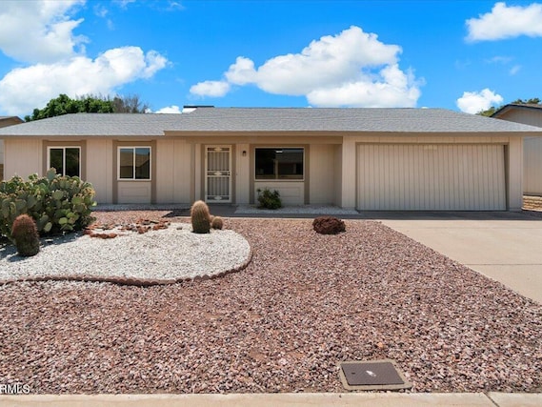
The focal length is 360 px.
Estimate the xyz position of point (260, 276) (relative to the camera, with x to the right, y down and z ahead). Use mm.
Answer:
(-149, 1036, 5135)

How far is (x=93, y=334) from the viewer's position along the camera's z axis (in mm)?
3417

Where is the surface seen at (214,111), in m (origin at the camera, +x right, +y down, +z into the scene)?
(-2.56, -4.21, 16.51)

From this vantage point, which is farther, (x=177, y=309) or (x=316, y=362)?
(x=177, y=309)

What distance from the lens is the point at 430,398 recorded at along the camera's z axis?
2591 mm

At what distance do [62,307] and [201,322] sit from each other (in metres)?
1.63

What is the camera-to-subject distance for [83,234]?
739cm

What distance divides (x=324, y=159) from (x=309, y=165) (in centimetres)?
64

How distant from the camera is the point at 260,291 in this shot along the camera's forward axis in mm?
4573

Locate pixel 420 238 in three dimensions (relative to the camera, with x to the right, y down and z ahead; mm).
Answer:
(3227, 761, 7896)

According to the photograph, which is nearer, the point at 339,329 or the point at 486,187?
the point at 339,329

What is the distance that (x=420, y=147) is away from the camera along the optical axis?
42.1ft

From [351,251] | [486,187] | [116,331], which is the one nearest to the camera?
[116,331]

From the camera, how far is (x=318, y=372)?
2.88 metres

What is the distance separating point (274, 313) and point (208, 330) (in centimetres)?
77

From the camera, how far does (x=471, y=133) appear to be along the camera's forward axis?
39.3 feet

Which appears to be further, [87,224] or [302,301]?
[87,224]

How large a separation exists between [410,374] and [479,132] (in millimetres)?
11290

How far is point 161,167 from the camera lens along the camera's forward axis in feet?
46.1

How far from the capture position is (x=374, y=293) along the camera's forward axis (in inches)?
179

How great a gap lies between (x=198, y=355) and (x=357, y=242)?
478cm

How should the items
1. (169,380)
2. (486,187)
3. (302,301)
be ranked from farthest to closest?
(486,187), (302,301), (169,380)

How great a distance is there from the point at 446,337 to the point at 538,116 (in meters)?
18.0
